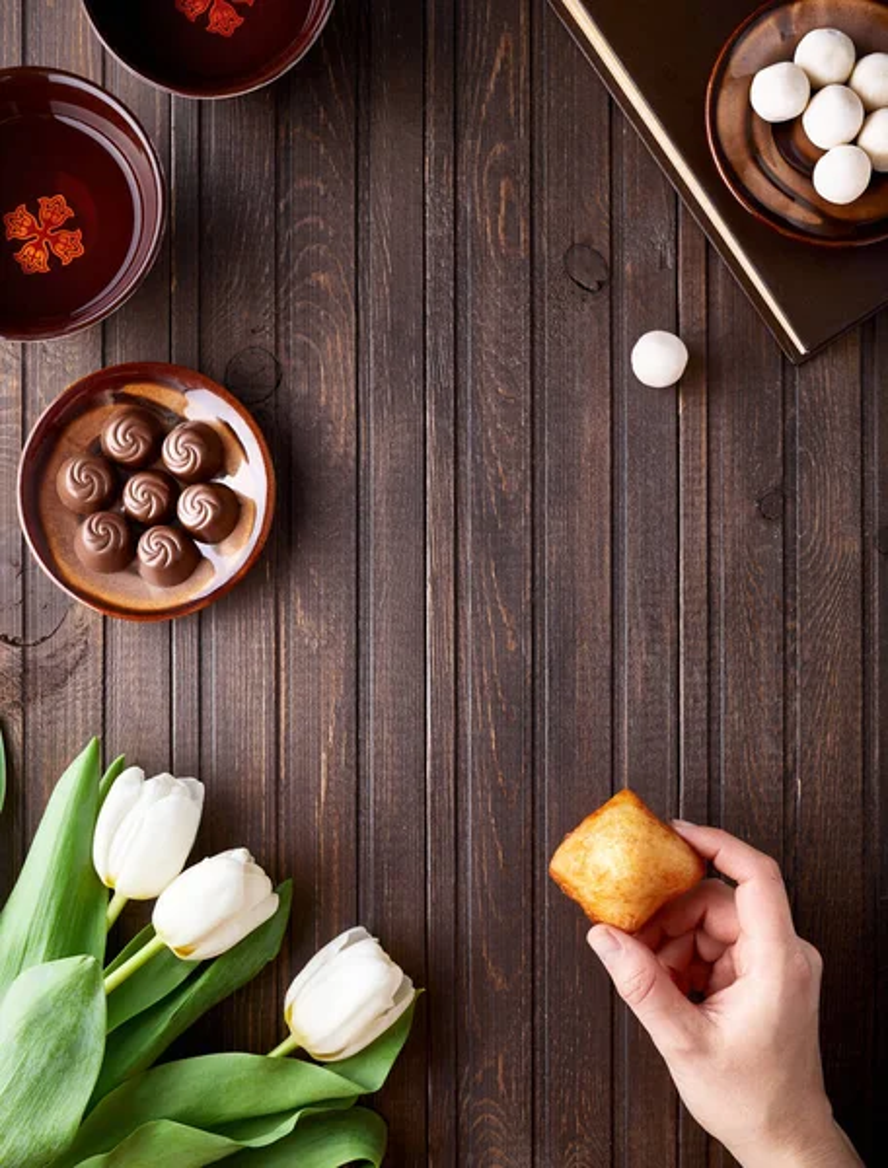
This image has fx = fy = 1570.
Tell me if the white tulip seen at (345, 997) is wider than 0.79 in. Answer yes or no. Yes
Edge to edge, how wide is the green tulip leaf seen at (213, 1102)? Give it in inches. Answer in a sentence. The span of the green tulip leaf seen at (213, 1102) from edge to edge is 1.6 in.
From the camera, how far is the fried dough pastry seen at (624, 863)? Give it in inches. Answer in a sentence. The distance from the camera to the fried dough pastry seen at (624, 863) is 25.9 in.
